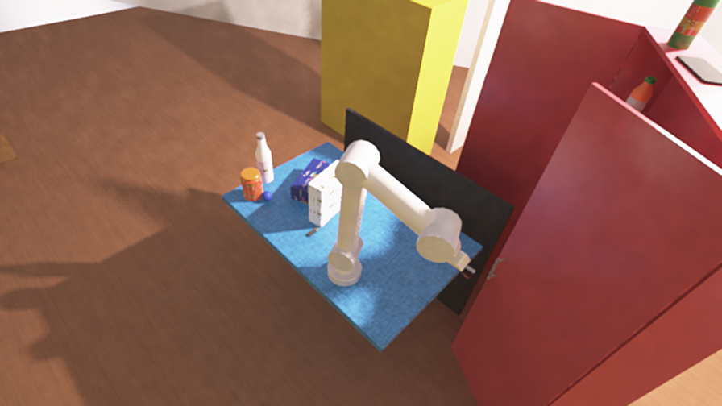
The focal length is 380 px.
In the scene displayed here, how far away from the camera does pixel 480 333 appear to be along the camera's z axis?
5.293 feet

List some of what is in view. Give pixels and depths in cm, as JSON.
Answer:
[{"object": "jar", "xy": [251, 184], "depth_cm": 150.5}, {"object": "bottle", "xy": [263, 159], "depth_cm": 157.2}, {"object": "box", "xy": [324, 196], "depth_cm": 140.7}]

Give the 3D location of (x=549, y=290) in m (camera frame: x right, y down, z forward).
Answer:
(0.574, 0.267, 1.173)

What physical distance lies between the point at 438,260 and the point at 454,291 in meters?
1.127

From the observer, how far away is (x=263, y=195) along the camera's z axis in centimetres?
155.6

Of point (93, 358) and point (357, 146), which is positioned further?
point (93, 358)

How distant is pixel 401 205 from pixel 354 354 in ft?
3.866

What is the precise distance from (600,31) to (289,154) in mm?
2105

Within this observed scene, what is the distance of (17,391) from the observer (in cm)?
163.3

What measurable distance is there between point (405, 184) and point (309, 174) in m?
0.489

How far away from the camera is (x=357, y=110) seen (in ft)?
9.370

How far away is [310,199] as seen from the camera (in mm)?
1434

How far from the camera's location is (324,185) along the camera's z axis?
1385 mm

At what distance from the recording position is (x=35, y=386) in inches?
65.10

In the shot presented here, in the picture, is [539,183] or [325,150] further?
[325,150]

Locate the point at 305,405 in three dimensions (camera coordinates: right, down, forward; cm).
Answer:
(-24.1, 88.5, 167.8)

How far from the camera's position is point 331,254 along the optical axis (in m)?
1.234
